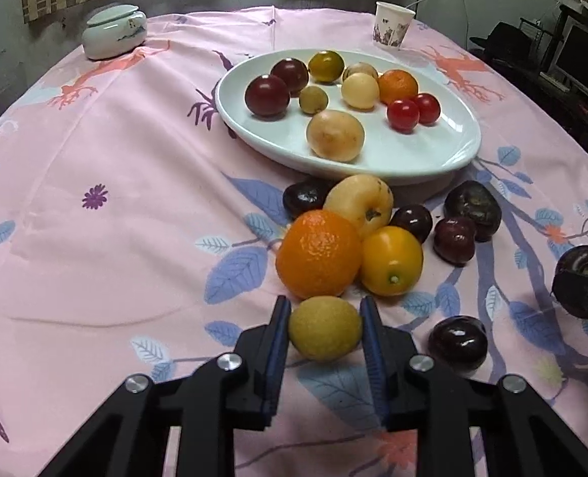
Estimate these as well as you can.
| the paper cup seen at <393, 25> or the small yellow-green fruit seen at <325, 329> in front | The small yellow-green fruit. |
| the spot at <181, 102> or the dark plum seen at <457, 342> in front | The dark plum seen at <457, 342>. |
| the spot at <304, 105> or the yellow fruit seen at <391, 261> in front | The yellow fruit seen at <391, 261>. |
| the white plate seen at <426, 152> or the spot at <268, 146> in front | The spot at <268, 146>. |
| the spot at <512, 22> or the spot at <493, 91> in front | The spot at <493, 91>. |
